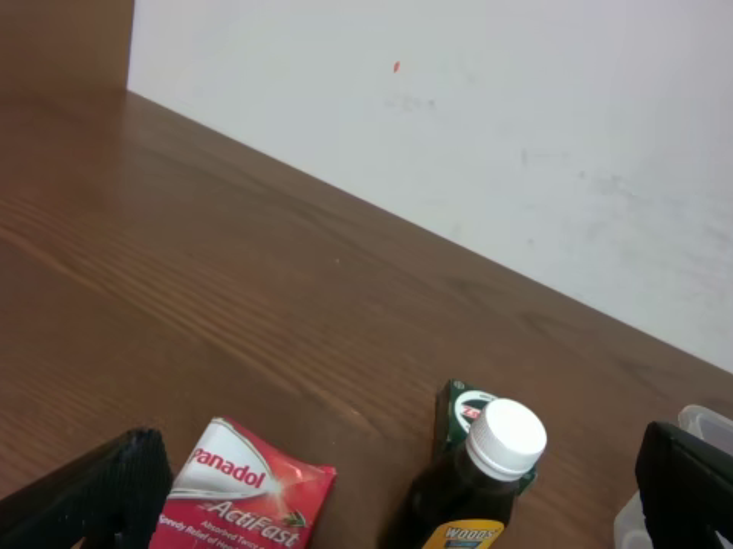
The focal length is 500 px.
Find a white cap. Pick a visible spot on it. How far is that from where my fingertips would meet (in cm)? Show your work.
Where the fingertips would meet: at (386, 451), depth ≈ 9.5 cm
White cap: at (507, 436), depth ≈ 20.4 cm
Forward = object depth - fingertip depth = 20.4 - 9.5 = 10.9 cm
Right of the fingertips ≈ 4.9 cm
Down from the fingertips ≈ 3.3 cm
Distance = √(forward² + right² + down²) = √(10.9² + 4.9² + 3.3²) = 12.4 cm
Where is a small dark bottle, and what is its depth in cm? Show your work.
Position in the image: (457, 508)
Edge pixels: (432, 465), (510, 514)
Span in the image = √((510 - 432)² + (514 - 465)²) = 92 px
True span ≈ 3.9 cm
Distance from the camera = focal length × true span / span in the image = 500 × 3.9 / 92 = 21.2 cm
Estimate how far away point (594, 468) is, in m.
0.371
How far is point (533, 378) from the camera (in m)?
0.440
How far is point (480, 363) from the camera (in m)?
0.432
